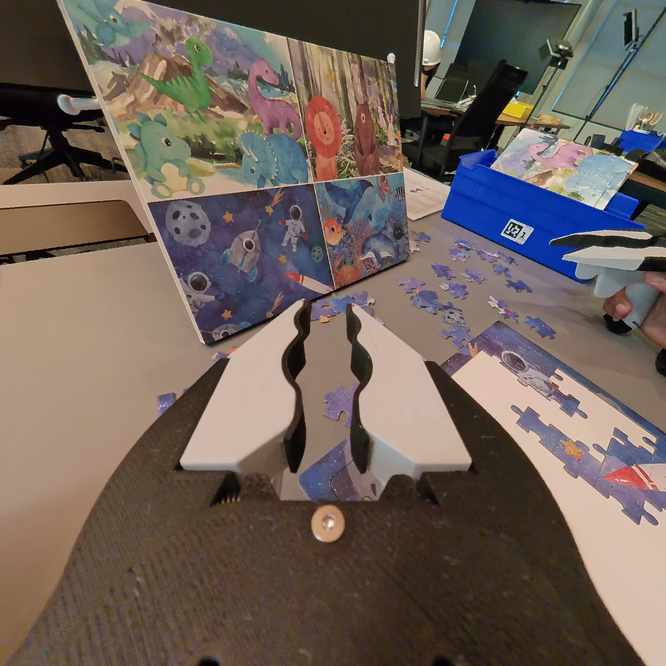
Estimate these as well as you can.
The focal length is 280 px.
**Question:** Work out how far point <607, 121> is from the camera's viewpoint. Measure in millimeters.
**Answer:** Close to 4556 mm.

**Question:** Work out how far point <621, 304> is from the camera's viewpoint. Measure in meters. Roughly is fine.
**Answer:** It's about 0.35 m away.

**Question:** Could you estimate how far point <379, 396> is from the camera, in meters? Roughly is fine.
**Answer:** The depth is 0.08 m.

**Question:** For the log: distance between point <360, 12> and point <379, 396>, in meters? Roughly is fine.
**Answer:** About 0.42 m, straight-line.

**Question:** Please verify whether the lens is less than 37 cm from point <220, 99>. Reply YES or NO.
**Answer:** YES.

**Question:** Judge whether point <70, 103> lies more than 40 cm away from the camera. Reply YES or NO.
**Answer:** NO.

